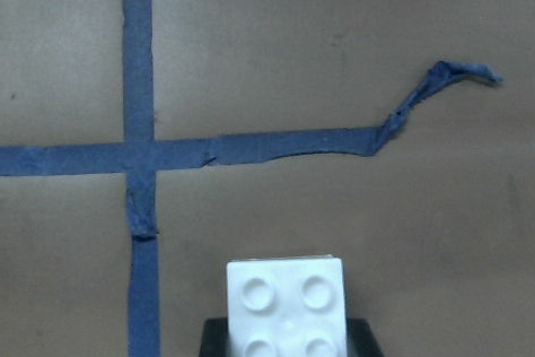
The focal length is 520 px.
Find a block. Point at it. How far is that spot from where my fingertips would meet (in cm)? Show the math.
Where the fingertips would meet: at (286, 355), depth: about 16.0 cm
Block: at (286, 303), depth: about 14.1 cm
Ahead = object depth - fingertip depth = 14.1 - 16.0 = -1.9 cm
Right of the fingertips: about -0.1 cm
Down from the fingertips: about -2.1 cm
Straight-line distance = sqrt(ahead^2 + right^2 + down^2) = sqrt((-1.9)^2 + (-0.1)^2 + (-2.1)^2) = 2.8 cm
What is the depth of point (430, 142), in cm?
17.2
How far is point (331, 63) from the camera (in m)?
0.177
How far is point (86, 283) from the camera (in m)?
0.168
